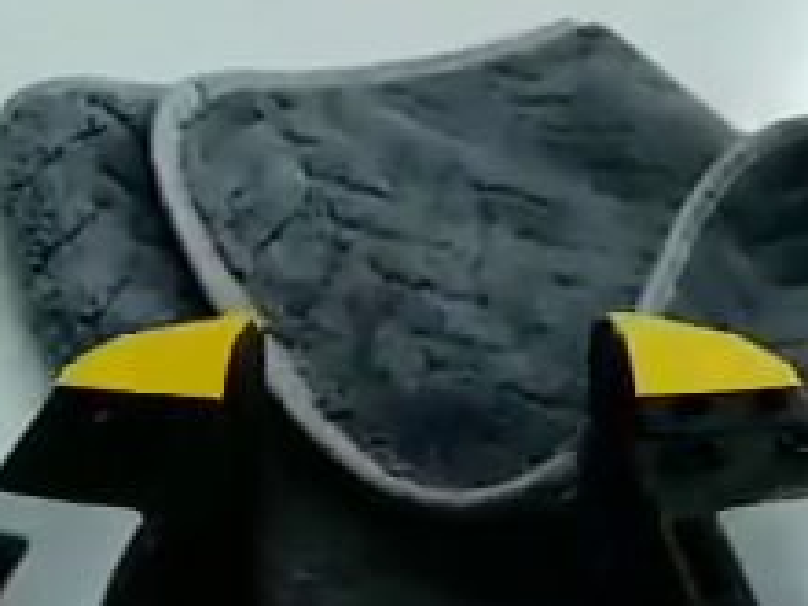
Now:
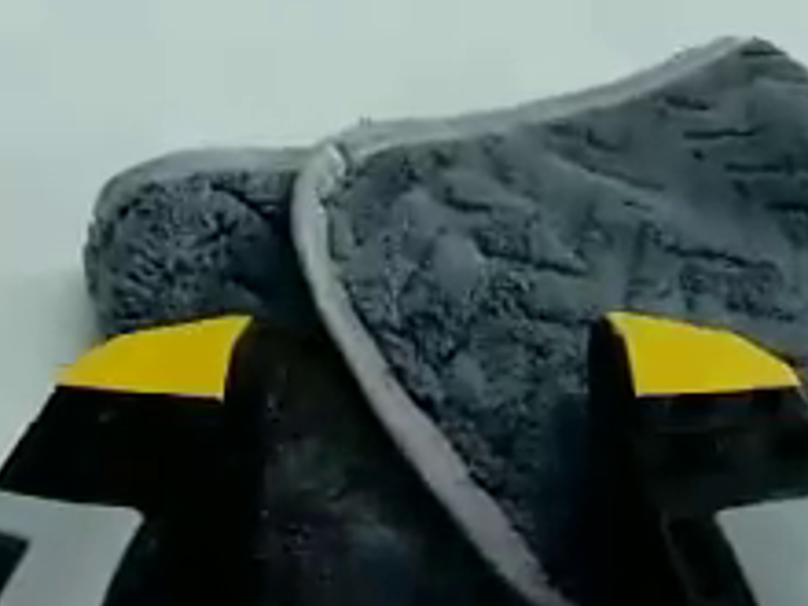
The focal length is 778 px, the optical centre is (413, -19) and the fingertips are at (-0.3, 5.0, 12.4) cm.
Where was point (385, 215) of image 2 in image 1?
[230, 140]
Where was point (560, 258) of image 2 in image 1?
[374, 184]
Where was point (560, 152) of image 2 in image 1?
[390, 106]
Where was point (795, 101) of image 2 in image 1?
[619, 76]
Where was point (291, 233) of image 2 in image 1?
[150, 145]
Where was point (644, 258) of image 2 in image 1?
[446, 189]
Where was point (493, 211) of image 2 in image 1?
[321, 143]
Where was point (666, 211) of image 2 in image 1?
[480, 158]
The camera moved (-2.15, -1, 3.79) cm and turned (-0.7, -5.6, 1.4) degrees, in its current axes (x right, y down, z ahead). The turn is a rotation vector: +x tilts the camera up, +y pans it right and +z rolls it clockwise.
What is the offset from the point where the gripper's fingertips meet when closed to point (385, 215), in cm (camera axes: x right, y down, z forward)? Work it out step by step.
Match in image 1: (230, 140)
Lens distortion: small
Without the rotation = (230, 140) rotated by (0.7, 5.6, -1.4) degrees = (313, 131)
Parallax in y = 131 - 215 = -84 px
Pixels from centre = 131 - (-19) = 150 px
Depth = (focal length * move down - pixels from centre * move ahead) / parallax = (778 * (-1) - 150 * 3.79) / (-84) = (-778 - 568.5) / (-84) = -1346.5 / (-84) = 16.0 cm
Right of the camera: about -0.6 cm
Down from the camera: about 5.0 cm
Offset = (right, down, depth) - fingertips = (-0.6, 5.0, 16.0) - (-0.3, 5.0, 12.4) = (-0.3, 0.0, 3.6) cm
Would closing now pinch that exact spot? no
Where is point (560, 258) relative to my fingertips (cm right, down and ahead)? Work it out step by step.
Match in image 1: (374, 184)
Lens distortion: too large to triangulate
Depth: about 15.7 cm
Right of the camera: about 3.1 cm
Down from the camera: about 5.9 cm
Offset = (right, down, depth) - fingertips = (3.1, 5.9, 15.7) - (-0.3, 5.0, 12.4) = (3.4, 0.9, 3.3) cm
Would closing now pinch that exact spot? no
